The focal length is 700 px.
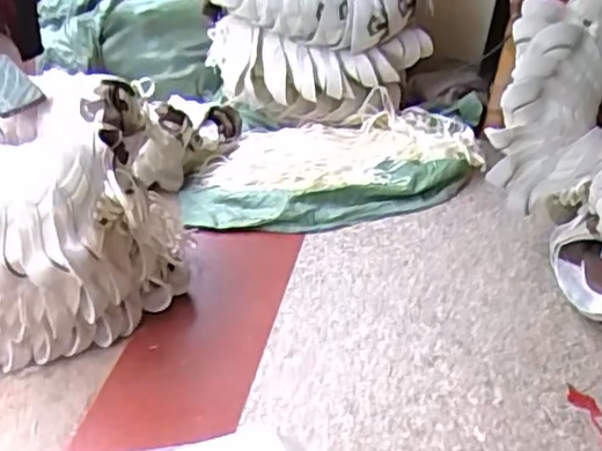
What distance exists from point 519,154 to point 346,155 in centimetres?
42.1

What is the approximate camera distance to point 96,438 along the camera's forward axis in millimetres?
997

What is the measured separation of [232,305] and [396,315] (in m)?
0.296

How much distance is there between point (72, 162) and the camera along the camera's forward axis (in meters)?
1.003

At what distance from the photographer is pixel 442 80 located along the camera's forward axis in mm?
1624

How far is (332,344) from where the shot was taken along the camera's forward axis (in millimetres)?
1144

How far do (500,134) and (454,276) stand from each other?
26.9cm

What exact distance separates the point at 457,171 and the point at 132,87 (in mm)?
700

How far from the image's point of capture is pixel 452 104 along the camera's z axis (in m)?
1.629

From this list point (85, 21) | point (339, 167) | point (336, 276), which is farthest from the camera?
point (85, 21)

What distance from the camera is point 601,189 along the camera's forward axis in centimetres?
115.9

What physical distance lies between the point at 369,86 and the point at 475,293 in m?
0.528

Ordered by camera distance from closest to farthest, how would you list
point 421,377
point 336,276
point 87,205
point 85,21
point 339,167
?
point 87,205 < point 421,377 < point 336,276 < point 339,167 < point 85,21

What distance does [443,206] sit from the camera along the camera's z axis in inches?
56.59

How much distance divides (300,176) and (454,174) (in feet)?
1.080

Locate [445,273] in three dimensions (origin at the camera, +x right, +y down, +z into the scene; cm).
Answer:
(26.8, 8.9, 127.4)

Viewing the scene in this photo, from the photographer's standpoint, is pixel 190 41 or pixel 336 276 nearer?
pixel 336 276

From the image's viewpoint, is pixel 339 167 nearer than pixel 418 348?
No

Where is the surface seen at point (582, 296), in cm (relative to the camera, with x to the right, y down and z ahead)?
(49.1, 12.4, 117.7)

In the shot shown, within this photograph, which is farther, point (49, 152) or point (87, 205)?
point (49, 152)

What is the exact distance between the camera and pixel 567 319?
1201 mm

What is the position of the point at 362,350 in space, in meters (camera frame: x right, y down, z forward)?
(0.103, 0.209, 1.140)

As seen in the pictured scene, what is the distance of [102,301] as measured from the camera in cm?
110.6
